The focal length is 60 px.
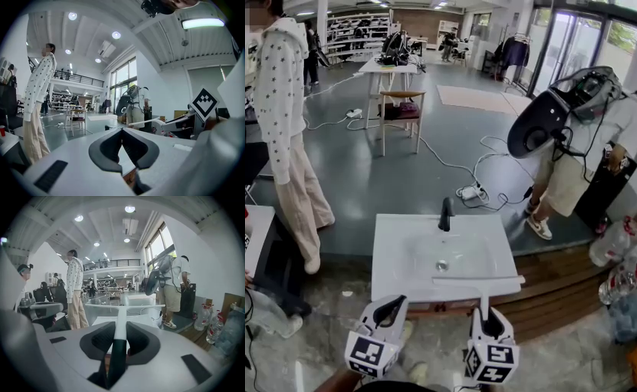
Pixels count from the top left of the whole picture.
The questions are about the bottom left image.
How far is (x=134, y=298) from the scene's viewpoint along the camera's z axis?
3164mm

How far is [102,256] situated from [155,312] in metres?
7.13

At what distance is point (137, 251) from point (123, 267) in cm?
233.3

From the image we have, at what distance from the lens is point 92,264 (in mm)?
5884

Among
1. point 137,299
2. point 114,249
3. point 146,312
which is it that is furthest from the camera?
point 114,249

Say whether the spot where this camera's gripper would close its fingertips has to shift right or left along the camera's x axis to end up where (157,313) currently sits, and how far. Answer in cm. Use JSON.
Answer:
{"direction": "right", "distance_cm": 102.7}

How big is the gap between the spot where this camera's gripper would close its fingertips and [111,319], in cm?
57.2

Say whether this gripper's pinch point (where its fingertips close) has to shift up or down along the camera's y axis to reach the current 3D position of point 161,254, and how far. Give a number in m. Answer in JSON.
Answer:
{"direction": "up", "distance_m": 2.274}

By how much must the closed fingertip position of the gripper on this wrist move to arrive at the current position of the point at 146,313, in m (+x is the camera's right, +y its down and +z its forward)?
(0.692, 0.514, 1.454)

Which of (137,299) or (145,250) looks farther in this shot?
(145,250)

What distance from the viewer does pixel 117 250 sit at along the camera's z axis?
211.37 inches

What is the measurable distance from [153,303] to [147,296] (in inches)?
52.80

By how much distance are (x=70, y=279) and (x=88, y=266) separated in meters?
6.91

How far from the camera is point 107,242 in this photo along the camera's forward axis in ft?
15.09

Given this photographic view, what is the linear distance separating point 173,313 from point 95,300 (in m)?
3.75

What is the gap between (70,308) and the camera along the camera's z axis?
706mm

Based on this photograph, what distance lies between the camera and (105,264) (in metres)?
5.82

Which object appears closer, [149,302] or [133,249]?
[149,302]

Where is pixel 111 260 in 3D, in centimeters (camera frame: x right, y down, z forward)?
(-123.7, -357.9, 568.8)

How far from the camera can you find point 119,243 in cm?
493.5

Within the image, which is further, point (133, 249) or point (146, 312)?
point (133, 249)

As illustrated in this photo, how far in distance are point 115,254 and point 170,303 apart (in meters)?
6.56

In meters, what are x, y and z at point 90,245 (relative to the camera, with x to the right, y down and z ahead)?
(-3.261, -4.987, 4.472)

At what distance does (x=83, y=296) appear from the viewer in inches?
174.73

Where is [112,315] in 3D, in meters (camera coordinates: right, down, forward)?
(-0.288, 0.622, 1.604)

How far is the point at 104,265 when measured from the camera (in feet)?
19.24

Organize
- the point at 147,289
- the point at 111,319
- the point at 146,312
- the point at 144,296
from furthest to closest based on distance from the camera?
the point at 144,296, the point at 146,312, the point at 147,289, the point at 111,319
